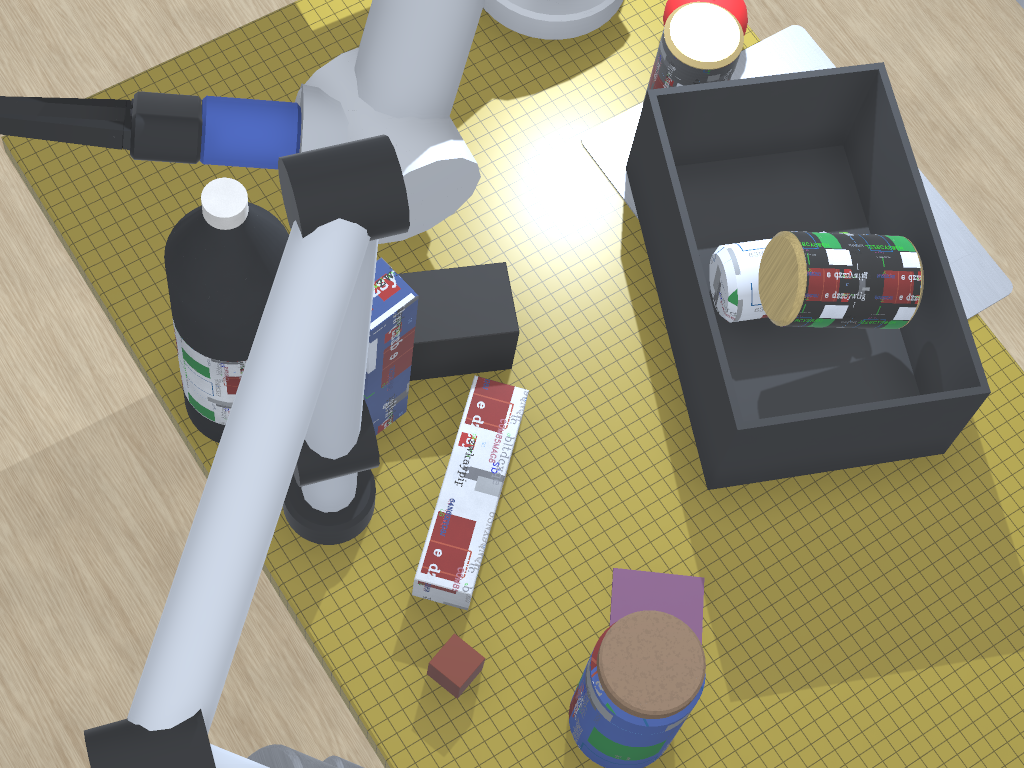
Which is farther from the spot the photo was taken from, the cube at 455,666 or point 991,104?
Point 991,104.

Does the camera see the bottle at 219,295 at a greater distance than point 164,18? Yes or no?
No.

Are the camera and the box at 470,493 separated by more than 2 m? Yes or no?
No.

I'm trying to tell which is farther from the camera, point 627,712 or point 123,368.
Point 123,368.

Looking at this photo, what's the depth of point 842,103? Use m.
About 1.62 m.

